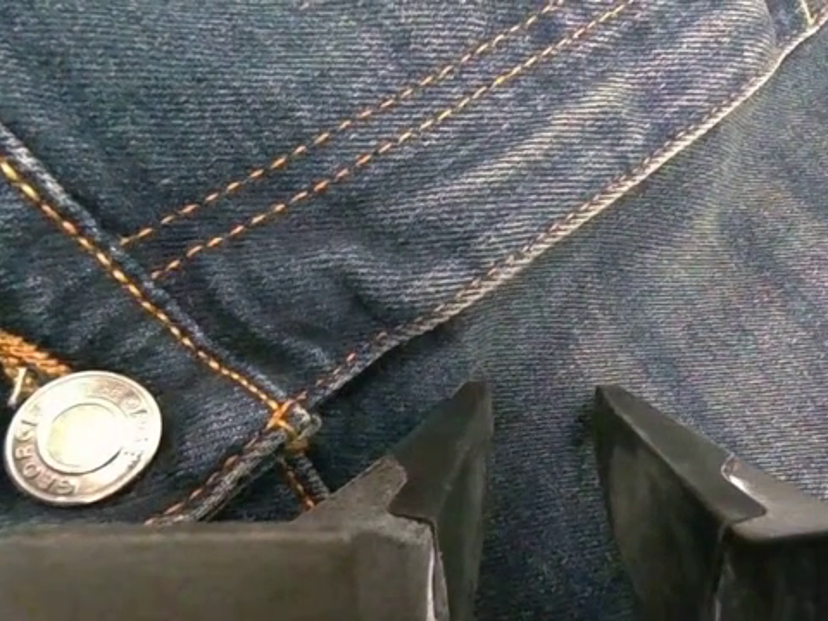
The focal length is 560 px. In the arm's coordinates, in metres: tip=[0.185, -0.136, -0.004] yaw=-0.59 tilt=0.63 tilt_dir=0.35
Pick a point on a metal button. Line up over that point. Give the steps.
Metal button: pixel (83, 439)
Spot straight below the gripper: (525, 412)
Error right in the image: about -0.077 m
Error up in the image: about -0.004 m
Image right, in the arm's axes = (cos(yaw), sin(yaw)) = (cos(-0.59), sin(-0.59)) = (0.831, -0.556)
Image up, in the arm's axes = (-sin(yaw), cos(yaw)) = (0.556, 0.831)
Move = error right * image right + error up * image up = -0.077 * (0.831, -0.556) + (-0.004) * (0.556, 0.831) = (-0.066, 0.039) m
Goal = tip + move = (0.185, -0.136) + (-0.066, 0.039) = (0.119, -0.097) m
Distance to move = sqrt((-0.066)^2 + 0.039^2) = 0.077 m
Lined up already (within 0.02 m)? 0.077 >= 0.02, so no
